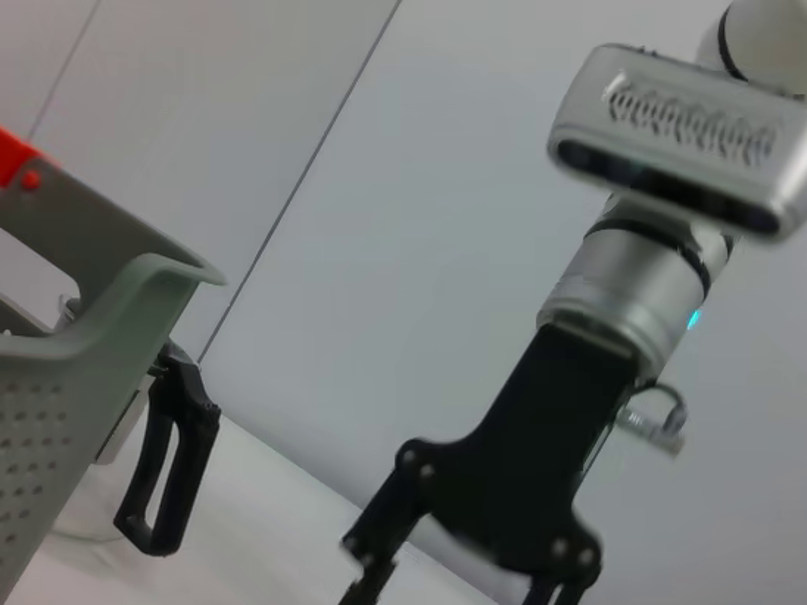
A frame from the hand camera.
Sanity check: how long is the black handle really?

0.109 m.

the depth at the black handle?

0.501 m.

